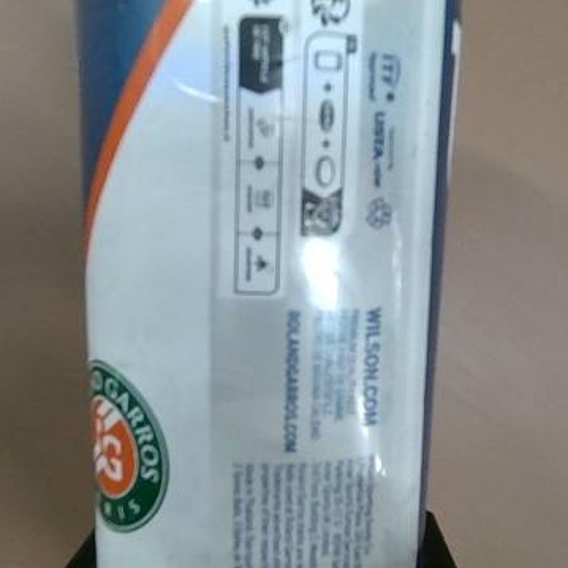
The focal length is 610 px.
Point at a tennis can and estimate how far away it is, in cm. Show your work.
Position in the image: (266, 314)
Opposite edges: (87, 313), (437, 313)
Size in pixels = 437 - 87 = 350 px
Physical size ≈ 5.9 cm
Depth = focal length × physical size / size in pixels = 610 × 5.9 / 350 = 10.3 cm
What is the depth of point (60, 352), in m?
0.214
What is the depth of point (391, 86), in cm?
9.1
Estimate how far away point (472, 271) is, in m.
0.220
